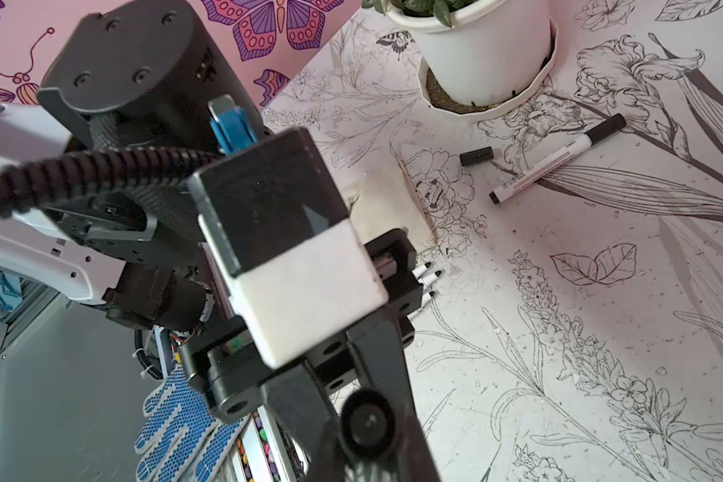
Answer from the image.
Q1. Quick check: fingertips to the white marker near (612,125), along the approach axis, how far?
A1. 32.0cm.

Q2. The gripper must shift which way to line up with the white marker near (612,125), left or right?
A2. Right.

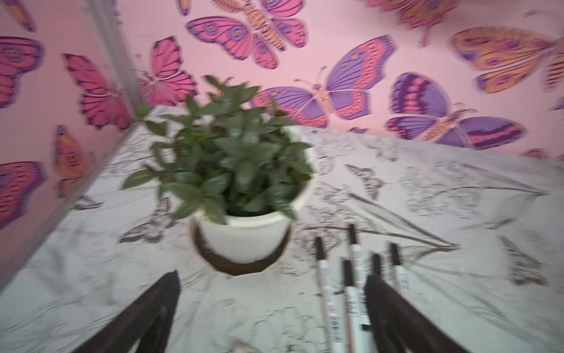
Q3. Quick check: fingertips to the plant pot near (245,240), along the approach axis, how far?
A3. 10.6cm.

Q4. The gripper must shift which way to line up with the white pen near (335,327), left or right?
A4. Right.

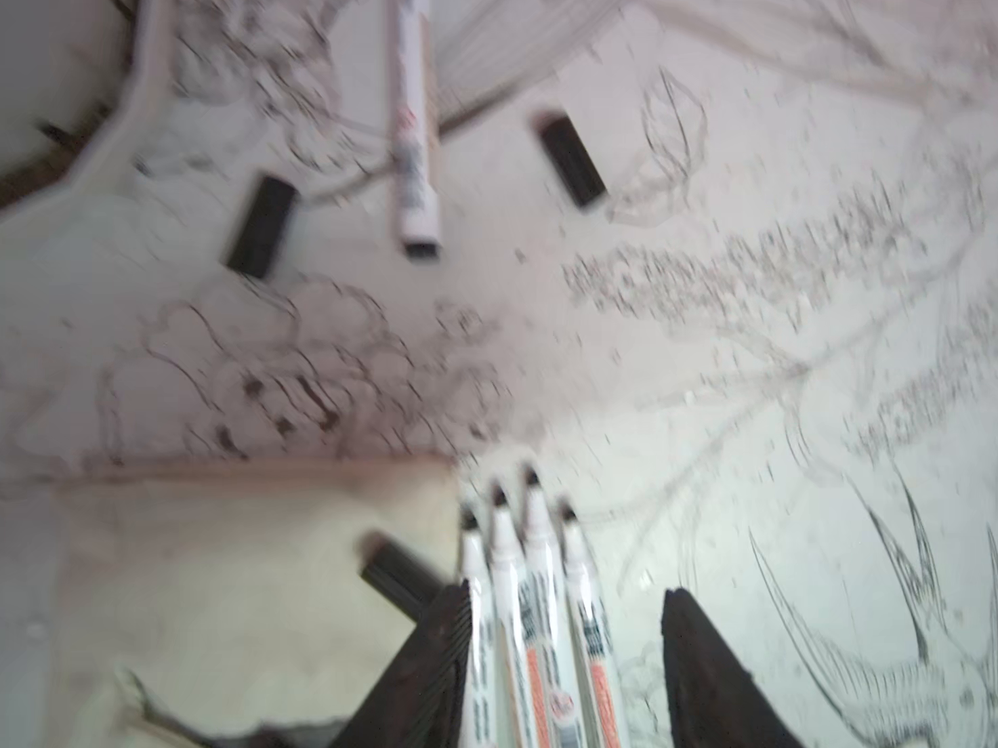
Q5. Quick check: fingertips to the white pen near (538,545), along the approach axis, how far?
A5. 6.4cm.

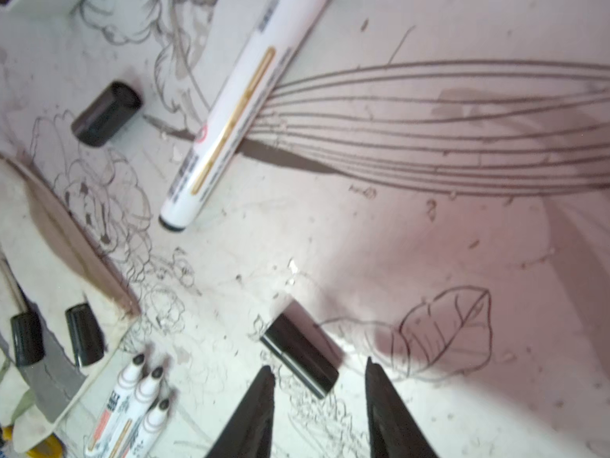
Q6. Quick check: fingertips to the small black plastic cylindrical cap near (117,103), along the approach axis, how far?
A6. 6.3cm.

